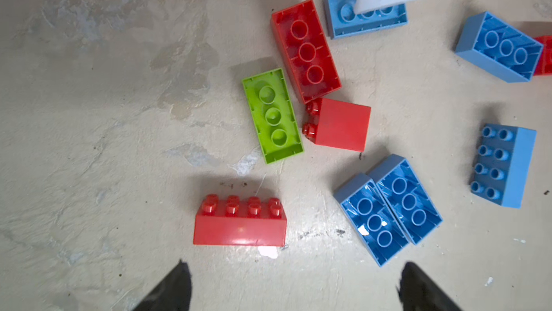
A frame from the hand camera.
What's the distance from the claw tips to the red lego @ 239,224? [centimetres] 9.8
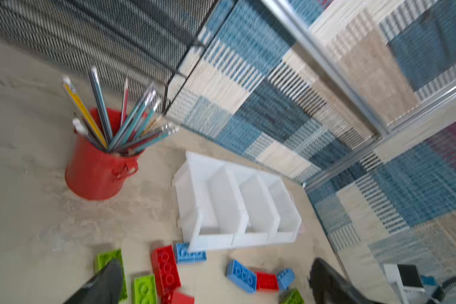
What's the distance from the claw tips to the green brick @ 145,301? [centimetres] 26.4
